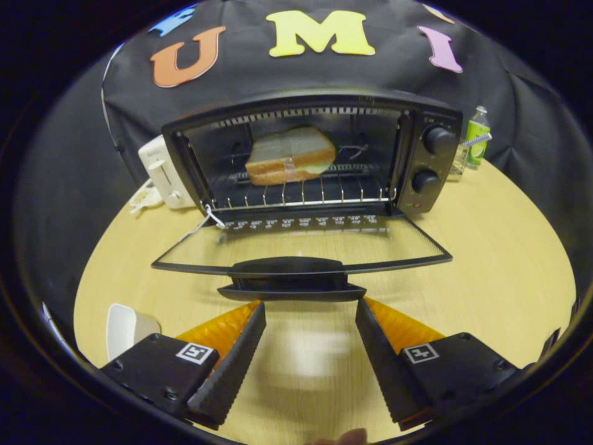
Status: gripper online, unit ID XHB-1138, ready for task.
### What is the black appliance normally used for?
It is used for toasting, baking or heating food.

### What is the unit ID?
XHB-1138

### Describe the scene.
A black toaster oven with its door open sits on a light wooden table, with a sandwich inside. A white appliance and a white cup are on the left, and a green-labelled bottle is on the right. Colourful letters hang on a dark cloth behind, and two orange and black gripper fingers reach in from the bottom.

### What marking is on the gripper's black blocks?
Black-and-white square tags

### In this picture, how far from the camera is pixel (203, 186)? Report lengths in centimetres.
22.9 centimeters

